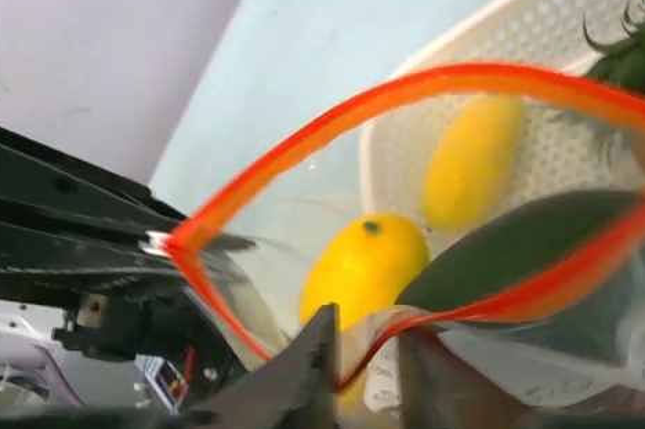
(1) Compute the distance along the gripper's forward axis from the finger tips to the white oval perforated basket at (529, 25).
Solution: About 0.304 m.
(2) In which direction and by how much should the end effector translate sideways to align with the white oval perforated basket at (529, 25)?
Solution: My estimate is 0.119 m right.
